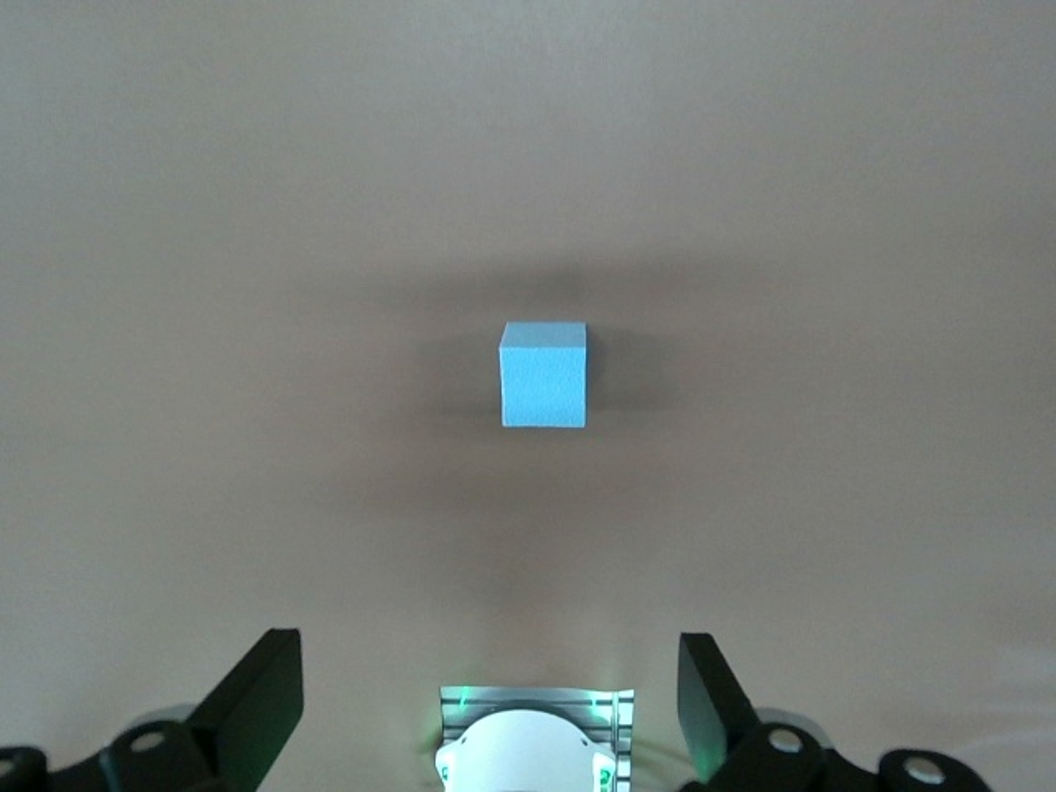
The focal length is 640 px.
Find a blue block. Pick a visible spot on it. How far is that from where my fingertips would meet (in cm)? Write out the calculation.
Where the fingertips would meet: pixel (493, 645), depth ≈ 16.4 cm
Blue block: pixel (540, 353), depth ≈ 43.8 cm
Ahead = object depth - fingertip depth = 43.8 - 16.4 = 27.4 cm
Right of the fingertips ≈ 1.5 cm
Down from the fingertips ≈ -9.6 cm
Distance = sqrt(ahead^2 + right^2 + down^2) = sqrt(27.4^2 + 1.5^2 + (-9.6)^2) = 29.1 cm
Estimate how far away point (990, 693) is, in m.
0.628
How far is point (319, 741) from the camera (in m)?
0.697
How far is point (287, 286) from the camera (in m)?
0.486
